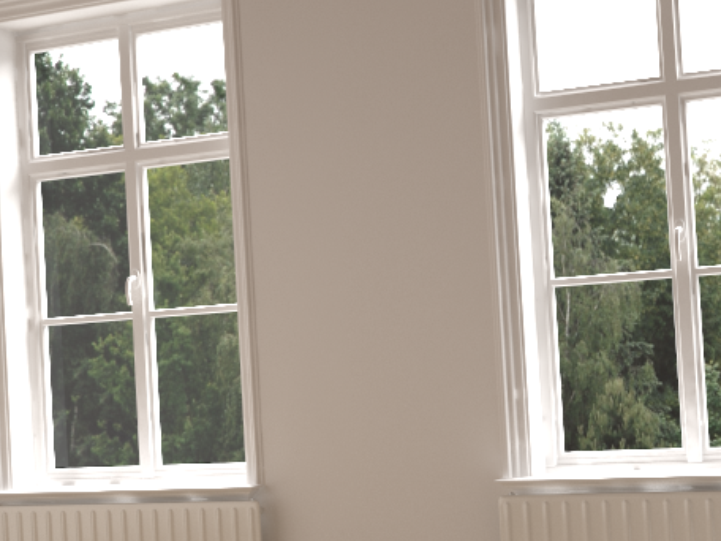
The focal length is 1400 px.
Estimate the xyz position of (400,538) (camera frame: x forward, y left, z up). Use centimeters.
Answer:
(486, -14, -93)

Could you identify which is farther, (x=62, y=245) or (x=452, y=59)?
(x=62, y=245)

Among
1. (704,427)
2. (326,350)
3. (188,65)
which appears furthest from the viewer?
(188,65)

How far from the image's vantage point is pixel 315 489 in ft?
16.5

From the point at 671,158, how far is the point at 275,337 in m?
1.55

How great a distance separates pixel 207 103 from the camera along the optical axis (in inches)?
217

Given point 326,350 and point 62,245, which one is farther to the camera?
point 62,245

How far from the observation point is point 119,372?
5653 millimetres

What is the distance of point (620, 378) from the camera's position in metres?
4.75

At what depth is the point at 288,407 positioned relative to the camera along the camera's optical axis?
5.07 meters

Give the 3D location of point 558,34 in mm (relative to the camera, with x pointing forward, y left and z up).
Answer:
(4894, -695, 827)

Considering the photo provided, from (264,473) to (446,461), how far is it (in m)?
0.72

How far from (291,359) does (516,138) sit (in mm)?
1134

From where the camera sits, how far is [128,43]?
18.5 feet

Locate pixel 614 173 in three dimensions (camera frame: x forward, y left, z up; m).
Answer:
(4.79, -0.87, 0.34)

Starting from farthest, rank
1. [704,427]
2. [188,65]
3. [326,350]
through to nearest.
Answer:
[188,65], [326,350], [704,427]

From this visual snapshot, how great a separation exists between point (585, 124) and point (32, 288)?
7.83ft

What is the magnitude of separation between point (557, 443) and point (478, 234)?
777mm

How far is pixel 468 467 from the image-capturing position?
15.6 ft

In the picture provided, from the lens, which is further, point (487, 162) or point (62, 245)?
point (62, 245)

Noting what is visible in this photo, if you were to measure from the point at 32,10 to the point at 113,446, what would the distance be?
174 centimetres

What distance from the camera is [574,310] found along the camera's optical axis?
15.9 ft

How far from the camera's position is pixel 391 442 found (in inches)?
193
